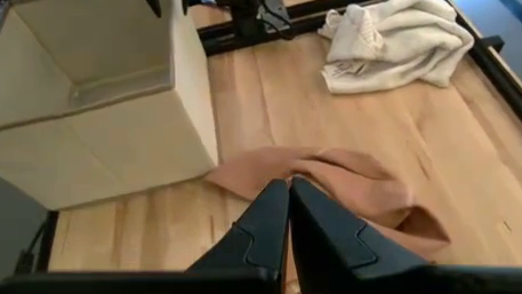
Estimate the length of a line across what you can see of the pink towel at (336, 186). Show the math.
Physical span ≈ 28.4 cm
Edge pixels: (240, 155), (438, 220)
Span in the image = sqrt((438 - 240)^2 + (220 - 155)^2) = 208 px
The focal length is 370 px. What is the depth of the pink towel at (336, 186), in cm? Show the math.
Distance from the camera = focal length * physical span / span in the image = 370 * 28.4 / 208 = 50.5 cm
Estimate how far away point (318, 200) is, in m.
0.088
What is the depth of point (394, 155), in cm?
54.6
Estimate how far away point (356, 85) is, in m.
0.627
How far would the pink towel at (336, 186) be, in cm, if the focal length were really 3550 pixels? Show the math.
Distance from the camera = focal length * physical span / span in the image = 3550 * 28.4 / 208 = 484.7 cm
